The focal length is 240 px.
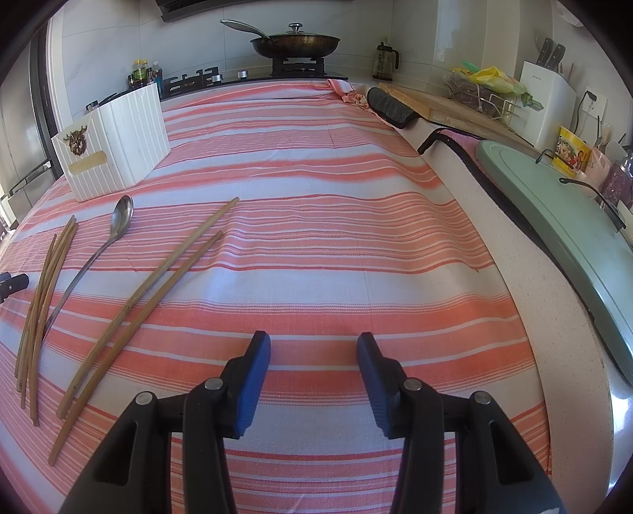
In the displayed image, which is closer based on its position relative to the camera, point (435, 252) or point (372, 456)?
point (372, 456)

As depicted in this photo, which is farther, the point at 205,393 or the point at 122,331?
the point at 122,331

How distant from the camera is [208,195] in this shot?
208mm

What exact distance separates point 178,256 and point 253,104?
0.507m

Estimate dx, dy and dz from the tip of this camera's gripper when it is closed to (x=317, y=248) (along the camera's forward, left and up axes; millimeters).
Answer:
(34, -2, 53)

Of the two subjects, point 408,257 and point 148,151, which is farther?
point 148,151

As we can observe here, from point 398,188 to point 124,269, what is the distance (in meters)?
0.245

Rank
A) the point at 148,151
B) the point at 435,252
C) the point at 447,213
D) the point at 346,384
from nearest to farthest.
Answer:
the point at 346,384, the point at 435,252, the point at 447,213, the point at 148,151

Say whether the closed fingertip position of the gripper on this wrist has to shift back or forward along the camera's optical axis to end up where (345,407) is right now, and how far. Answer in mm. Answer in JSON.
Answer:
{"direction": "back", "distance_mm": 30}

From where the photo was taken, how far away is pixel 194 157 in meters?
0.270

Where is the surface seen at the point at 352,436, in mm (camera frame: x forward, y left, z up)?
(90, -18, -73)

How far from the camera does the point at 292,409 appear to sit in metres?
0.099

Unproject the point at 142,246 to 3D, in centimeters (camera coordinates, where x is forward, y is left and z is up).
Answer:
(16.7, 14.2, 2.3)

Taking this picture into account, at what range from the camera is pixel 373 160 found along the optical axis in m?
0.238

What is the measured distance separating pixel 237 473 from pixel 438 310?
13.7cm

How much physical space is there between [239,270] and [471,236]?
177 millimetres

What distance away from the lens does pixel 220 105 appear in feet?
1.555

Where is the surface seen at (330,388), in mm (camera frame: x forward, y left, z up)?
(106, -8, -55)

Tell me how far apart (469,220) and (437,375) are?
139mm

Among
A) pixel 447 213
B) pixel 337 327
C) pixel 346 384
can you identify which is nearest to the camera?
pixel 346 384

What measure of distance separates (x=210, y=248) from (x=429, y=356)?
158 mm

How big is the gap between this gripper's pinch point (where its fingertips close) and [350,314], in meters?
0.024

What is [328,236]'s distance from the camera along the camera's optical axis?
6.74 inches

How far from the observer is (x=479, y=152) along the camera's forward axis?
0.482ft

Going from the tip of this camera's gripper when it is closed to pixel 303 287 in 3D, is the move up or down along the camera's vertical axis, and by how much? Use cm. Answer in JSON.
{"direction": "up", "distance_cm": 2.8}

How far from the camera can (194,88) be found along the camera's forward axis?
22.22 inches

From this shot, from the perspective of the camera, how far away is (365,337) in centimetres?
10.9
